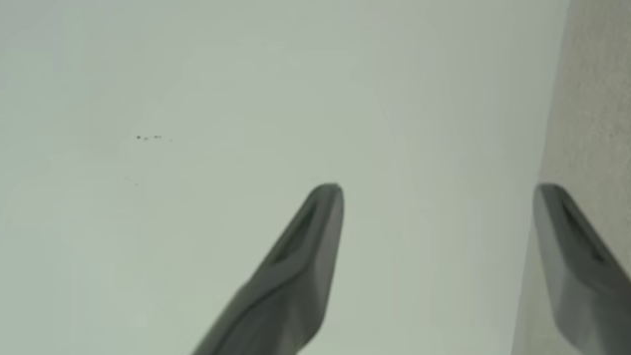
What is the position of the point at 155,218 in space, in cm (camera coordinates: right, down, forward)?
(-24.2, 6.4, 83.8)

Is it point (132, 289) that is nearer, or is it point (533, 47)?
point (533, 47)

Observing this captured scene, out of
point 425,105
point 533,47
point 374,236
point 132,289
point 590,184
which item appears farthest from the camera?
point 132,289

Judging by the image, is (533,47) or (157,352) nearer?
(533,47)

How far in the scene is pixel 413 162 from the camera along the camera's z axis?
0.71 metres

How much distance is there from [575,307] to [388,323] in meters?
0.90

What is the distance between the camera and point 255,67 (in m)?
0.66

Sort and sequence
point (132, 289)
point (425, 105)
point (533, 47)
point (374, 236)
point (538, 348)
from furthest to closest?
1. point (132, 289)
2. point (374, 236)
3. point (425, 105)
4. point (533, 47)
5. point (538, 348)

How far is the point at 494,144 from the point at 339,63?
0.813 feet

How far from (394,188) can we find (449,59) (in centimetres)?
22.5

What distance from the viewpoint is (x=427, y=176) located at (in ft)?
2.37

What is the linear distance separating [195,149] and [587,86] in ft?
1.87

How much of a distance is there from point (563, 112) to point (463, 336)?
2.291 ft

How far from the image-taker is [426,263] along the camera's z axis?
0.83 metres

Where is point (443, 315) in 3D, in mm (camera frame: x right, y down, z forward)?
(241, 265, 904)

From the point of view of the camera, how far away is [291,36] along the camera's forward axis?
2.060ft

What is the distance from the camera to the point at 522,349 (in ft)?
1.63

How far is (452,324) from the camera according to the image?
0.92m

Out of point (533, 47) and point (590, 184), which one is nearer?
point (590, 184)

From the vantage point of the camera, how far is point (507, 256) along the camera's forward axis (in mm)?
796

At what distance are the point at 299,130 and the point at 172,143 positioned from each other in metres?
0.18

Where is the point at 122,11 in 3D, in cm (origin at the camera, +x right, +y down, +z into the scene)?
(-22.5, -19.9, 64.4)

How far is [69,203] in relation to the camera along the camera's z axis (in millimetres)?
838
